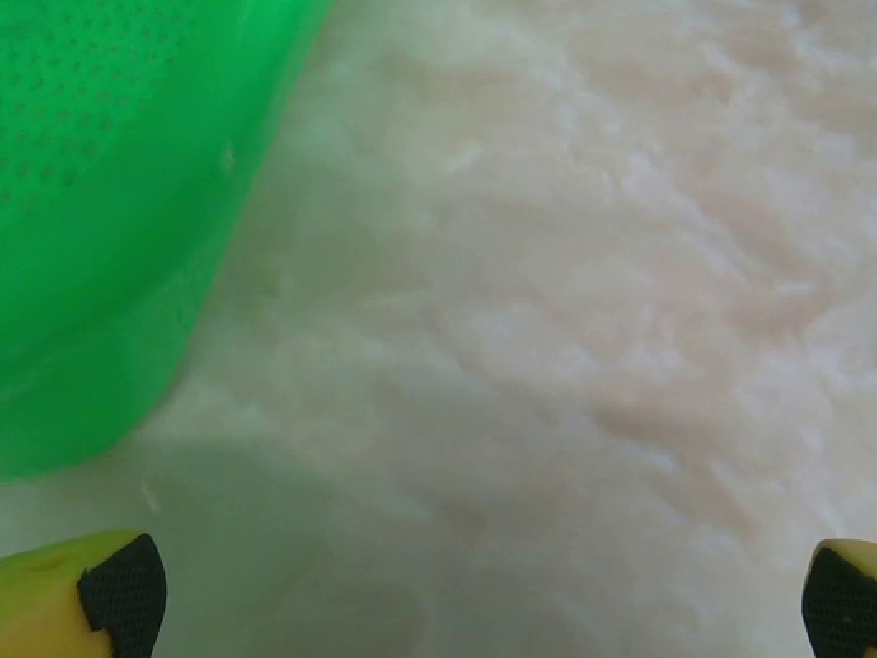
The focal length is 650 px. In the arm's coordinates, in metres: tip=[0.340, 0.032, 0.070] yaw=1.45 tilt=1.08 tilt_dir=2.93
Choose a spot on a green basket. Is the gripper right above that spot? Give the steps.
Green basket: at (131, 58)
Where the gripper would land: (434, 640)
Offset right in the image ≈ -0.113 m
Offset up in the image ≈ 0.172 m
Image right, in the arm's axes = (cos(yaw), sin(yaw)) = (cos(1.45), sin(1.45)) = (0.121, 0.993)
Image up, in the arm's axes = (-sin(yaw), cos(yaw)) = (-0.993, 0.121)
Move = offset right × image right + offset up × image up = -0.113 × (0.121, 0.993) + 0.172 × (-0.993, 0.121) = (-0.184, -0.091) m
Goal = tip + move = (0.340, 0.032) + (-0.184, -0.091) = (0.156, -0.059) m
Length of the move = √((-0.184)² + (-0.091)²) = 0.205 m
Lined up (within 0.02 m)? 0.205 ≥ 0.02, so no
